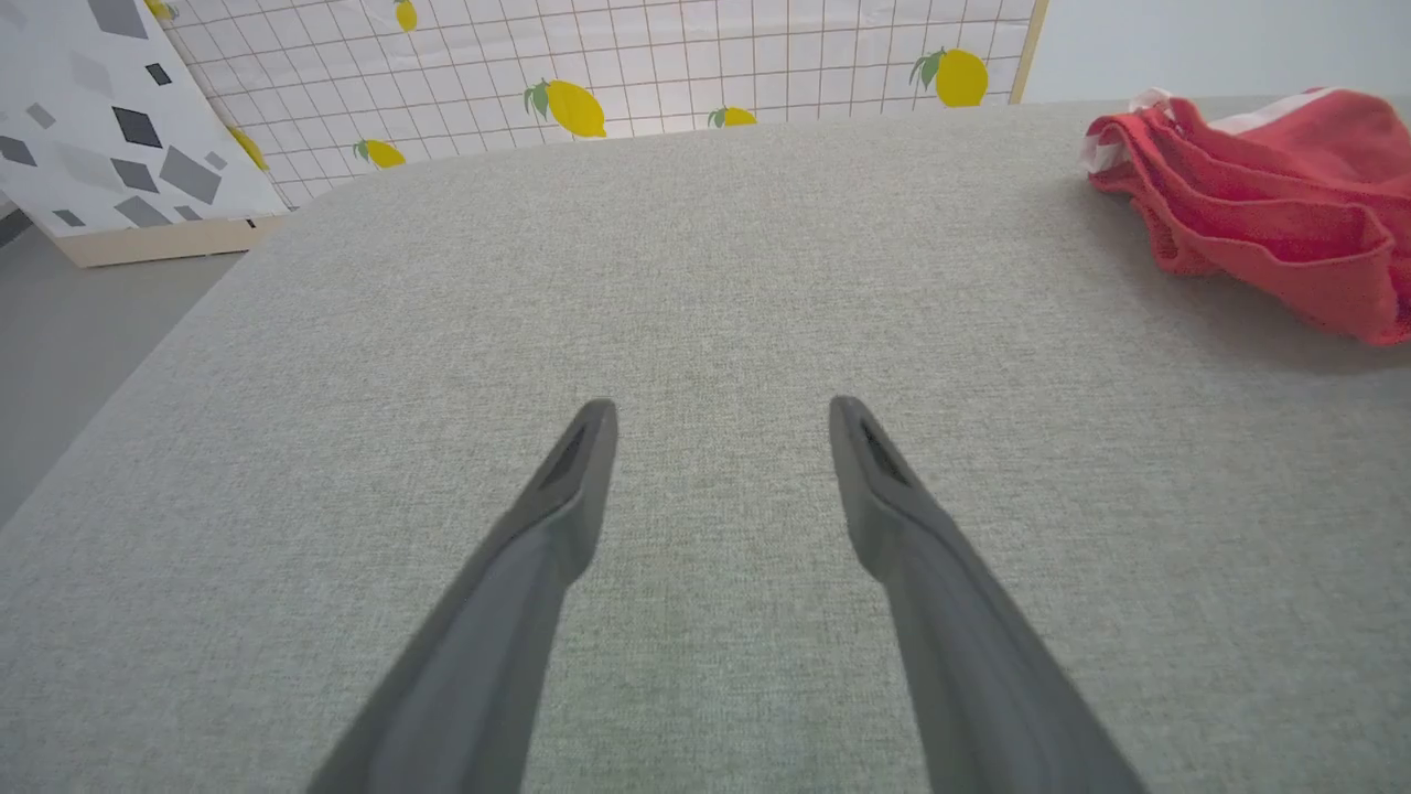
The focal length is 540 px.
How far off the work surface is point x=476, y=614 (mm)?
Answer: around 94 mm
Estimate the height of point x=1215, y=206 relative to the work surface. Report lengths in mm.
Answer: around 31 mm
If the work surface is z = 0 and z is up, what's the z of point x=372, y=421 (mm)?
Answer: around 0 mm
